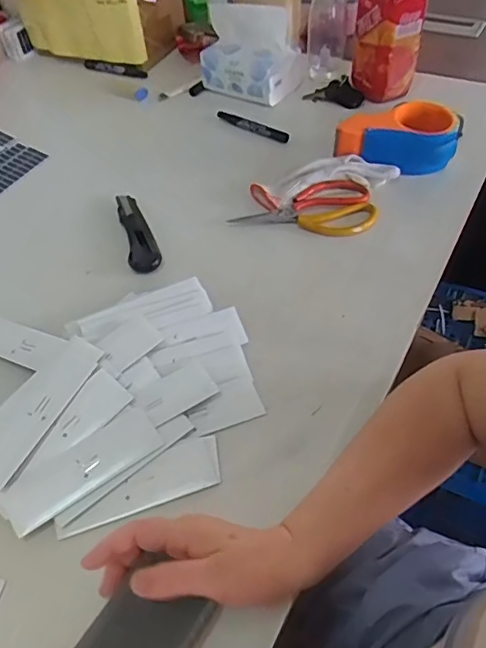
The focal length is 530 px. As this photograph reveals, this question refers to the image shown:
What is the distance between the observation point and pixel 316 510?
0.364 metres

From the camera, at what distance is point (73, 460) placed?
451 millimetres

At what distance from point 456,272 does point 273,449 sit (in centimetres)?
79.2

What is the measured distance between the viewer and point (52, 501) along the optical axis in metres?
0.432

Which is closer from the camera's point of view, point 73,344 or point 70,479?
point 70,479

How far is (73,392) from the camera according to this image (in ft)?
1.583

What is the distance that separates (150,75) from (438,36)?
56.8cm

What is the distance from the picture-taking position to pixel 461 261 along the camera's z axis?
1086 millimetres

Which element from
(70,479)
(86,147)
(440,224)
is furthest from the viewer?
(86,147)

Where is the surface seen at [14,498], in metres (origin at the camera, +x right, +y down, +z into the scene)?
(-0.189, 0.145, 0.433)

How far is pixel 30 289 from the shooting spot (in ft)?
2.150

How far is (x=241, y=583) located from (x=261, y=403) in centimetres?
19.6

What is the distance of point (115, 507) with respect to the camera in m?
0.433

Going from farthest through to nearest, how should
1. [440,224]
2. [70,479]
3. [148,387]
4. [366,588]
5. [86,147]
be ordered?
[86,147] → [440,224] → [366,588] → [148,387] → [70,479]

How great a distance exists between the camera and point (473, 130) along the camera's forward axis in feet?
3.088

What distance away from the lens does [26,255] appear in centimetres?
68.2

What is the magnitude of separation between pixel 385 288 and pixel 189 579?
0.400 meters

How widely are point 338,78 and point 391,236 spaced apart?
376mm

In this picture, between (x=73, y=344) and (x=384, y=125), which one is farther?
(x=384, y=125)

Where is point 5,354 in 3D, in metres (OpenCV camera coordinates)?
(-0.241, 0.032, 0.542)

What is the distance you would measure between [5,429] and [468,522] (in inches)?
27.30

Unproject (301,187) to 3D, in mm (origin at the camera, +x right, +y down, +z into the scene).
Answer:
(76, -176, 699)

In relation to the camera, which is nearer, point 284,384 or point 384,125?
point 284,384
